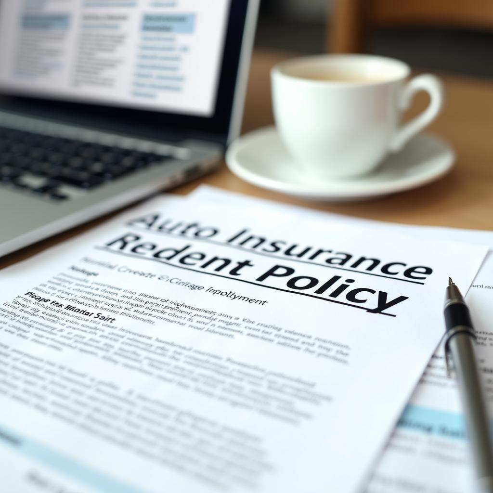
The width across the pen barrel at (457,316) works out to 0.011 meters.
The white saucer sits 0.519 meters from the camera.
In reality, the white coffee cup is 0.102 meters wide.
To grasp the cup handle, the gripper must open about 0.026 meters.
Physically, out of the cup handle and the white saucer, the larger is the white saucer.
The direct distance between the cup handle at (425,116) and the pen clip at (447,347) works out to 0.187 meters.
